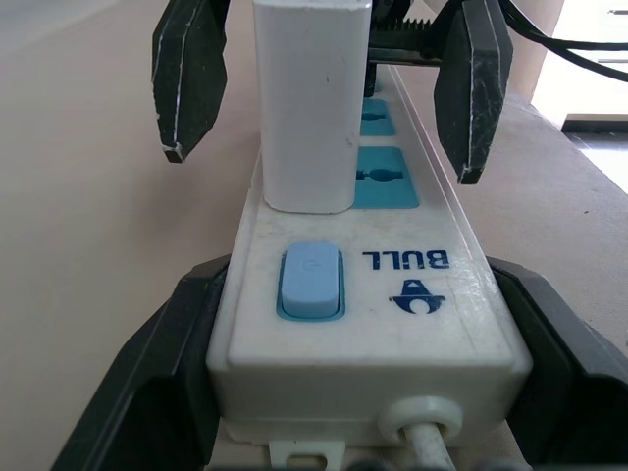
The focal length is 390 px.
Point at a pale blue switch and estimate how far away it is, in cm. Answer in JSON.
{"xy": [311, 281], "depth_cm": 7.4}
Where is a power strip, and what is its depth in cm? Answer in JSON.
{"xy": [369, 303], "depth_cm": 7.5}
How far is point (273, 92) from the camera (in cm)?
8.0
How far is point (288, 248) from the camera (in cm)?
8.1
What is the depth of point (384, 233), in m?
0.091
